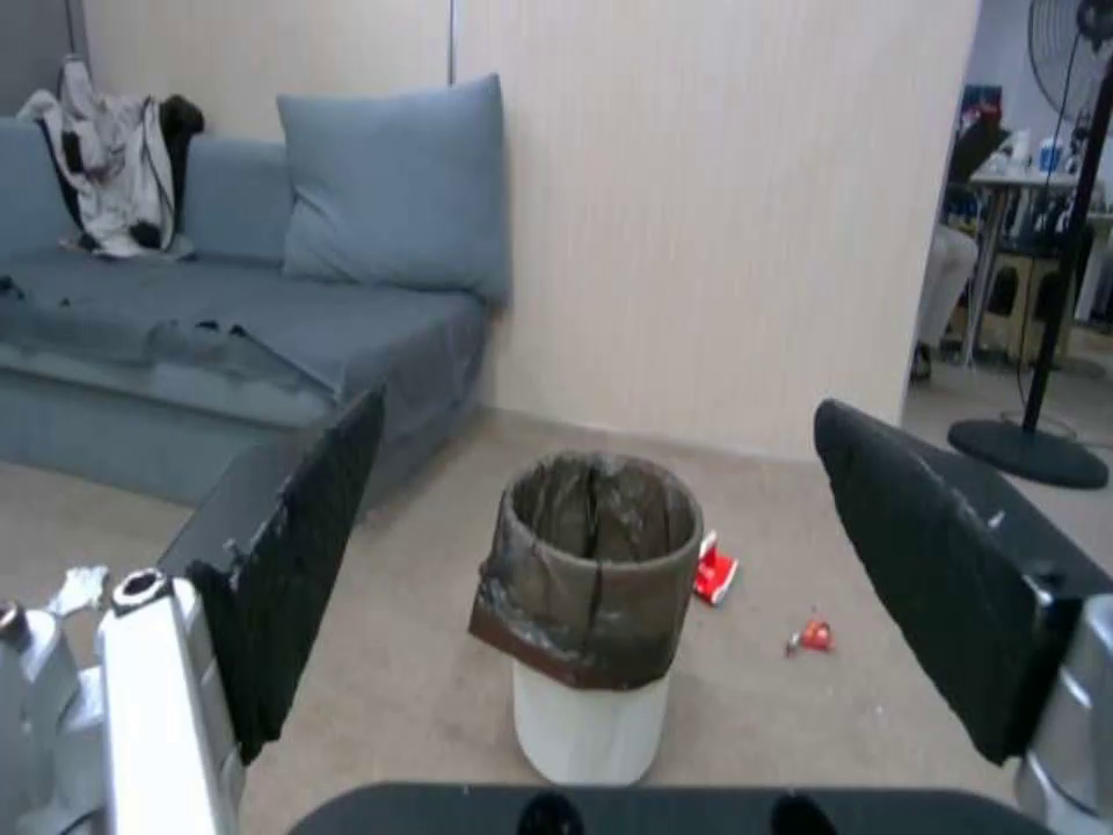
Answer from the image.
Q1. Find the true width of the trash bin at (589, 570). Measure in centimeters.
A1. Approximately 23.7 cm.

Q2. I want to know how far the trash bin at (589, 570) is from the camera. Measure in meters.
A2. Approximately 0.585 m.

